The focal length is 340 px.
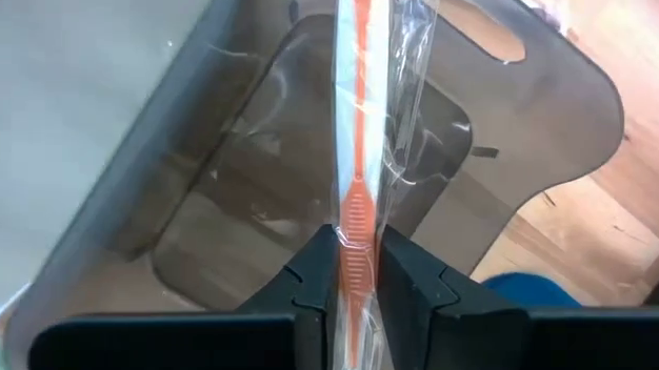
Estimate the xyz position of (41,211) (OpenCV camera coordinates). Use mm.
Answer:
(-153, 14, 180)

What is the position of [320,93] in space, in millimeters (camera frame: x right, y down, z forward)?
(-5, -49, 185)

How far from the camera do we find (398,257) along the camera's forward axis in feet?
0.271

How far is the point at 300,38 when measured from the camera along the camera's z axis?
0.181 m

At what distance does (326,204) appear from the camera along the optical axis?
0.193m

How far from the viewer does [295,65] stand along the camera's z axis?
0.597ft

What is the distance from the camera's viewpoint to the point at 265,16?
0.580 feet

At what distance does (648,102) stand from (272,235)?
23.6cm

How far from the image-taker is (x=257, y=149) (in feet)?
0.610

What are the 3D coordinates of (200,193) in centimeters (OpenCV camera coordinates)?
(-7.0, 0.5, 18.6)

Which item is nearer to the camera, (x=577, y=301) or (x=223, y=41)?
(x=223, y=41)

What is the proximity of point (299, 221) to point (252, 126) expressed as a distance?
0.190ft

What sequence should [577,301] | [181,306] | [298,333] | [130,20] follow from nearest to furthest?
[298,333]
[130,20]
[181,306]
[577,301]

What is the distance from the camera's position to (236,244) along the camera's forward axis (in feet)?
0.628

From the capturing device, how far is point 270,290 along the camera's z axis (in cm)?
6.5

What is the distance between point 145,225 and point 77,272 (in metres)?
0.046

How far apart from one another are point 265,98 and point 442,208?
0.117 meters

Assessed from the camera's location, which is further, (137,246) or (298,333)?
(137,246)

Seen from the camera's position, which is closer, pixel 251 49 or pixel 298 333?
pixel 298 333

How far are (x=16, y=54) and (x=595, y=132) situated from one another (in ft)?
1.043

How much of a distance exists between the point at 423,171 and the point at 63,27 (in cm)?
20.1

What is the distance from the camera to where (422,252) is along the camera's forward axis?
84mm

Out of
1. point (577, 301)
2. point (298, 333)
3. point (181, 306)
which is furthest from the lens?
point (577, 301)
